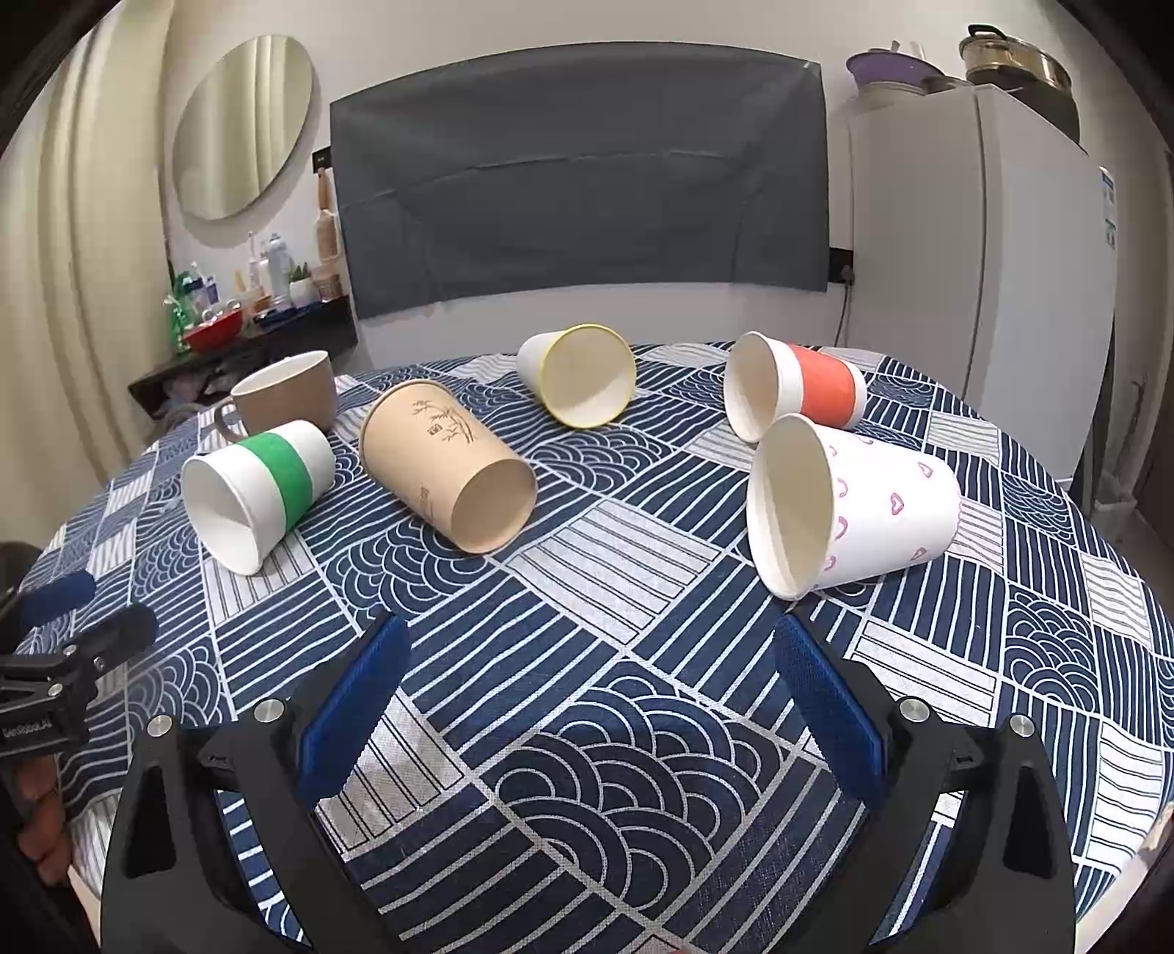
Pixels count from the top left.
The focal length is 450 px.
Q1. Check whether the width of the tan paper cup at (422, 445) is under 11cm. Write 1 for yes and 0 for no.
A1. 1

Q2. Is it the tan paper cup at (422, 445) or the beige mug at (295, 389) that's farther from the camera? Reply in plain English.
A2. Seen from the camera, of the tan paper cup at (422, 445) and the beige mug at (295, 389) the further one is the beige mug.

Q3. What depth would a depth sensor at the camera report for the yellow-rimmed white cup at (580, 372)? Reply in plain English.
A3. Along the camera's viewing axis, the yellow-rimmed white cup at (580, 372) is 31.1cm out.

